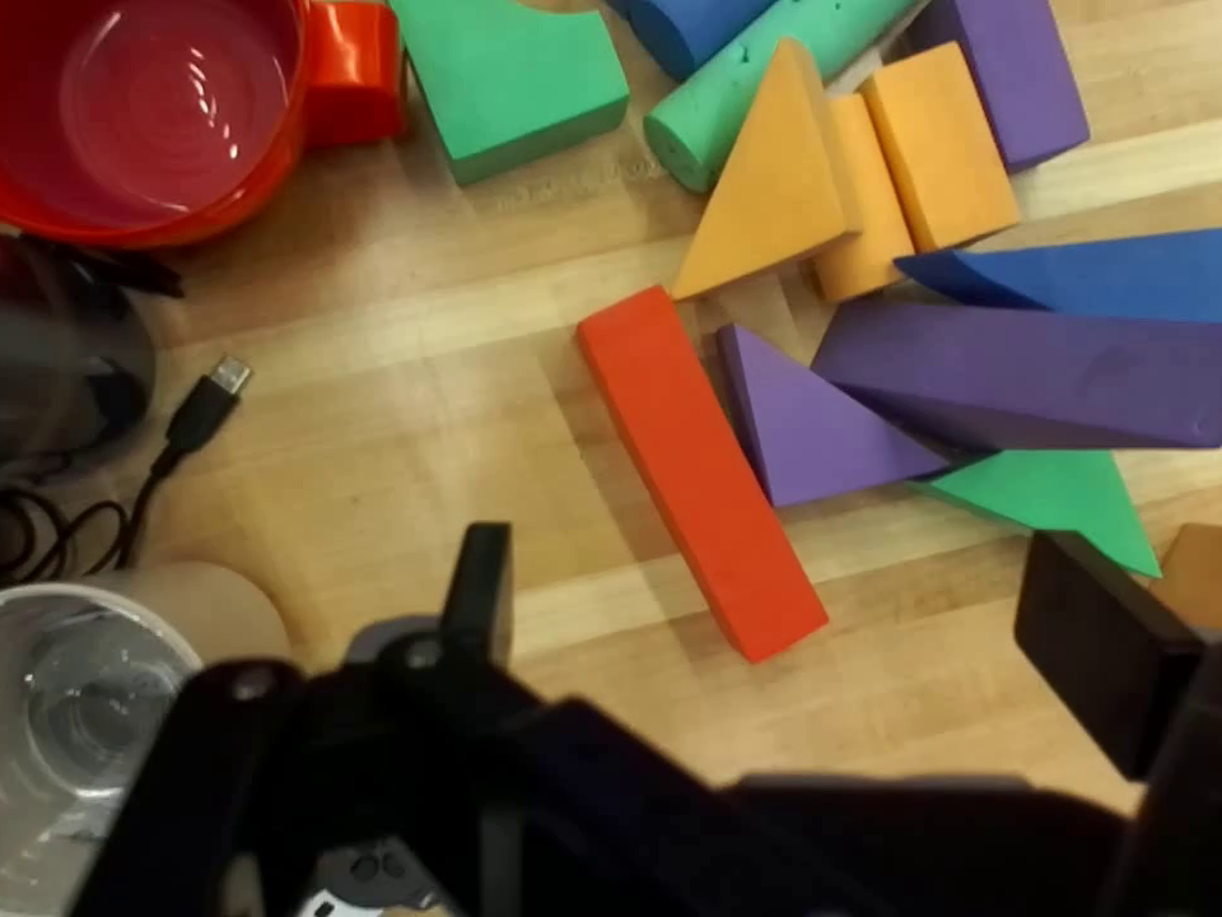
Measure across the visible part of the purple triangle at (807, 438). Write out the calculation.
Physical span ≈ 5.1 cm
Endpoints: (769, 499), (839, 390)
Span in the image = √((839 - 769)² + (499 - 390)²) = 130 px
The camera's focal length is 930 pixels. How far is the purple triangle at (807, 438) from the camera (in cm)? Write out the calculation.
Depth = focal length · physical span / span in the image = 930 · 5.1 / 130 = 36.5 cm
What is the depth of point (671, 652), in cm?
39.9
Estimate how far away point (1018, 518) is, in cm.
37.4
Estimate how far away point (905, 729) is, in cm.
40.9
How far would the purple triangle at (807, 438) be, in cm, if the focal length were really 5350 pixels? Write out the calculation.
Depth = focal length · physical span / span in the image = 5350 · 5.1 / 130 = 209.9 cm
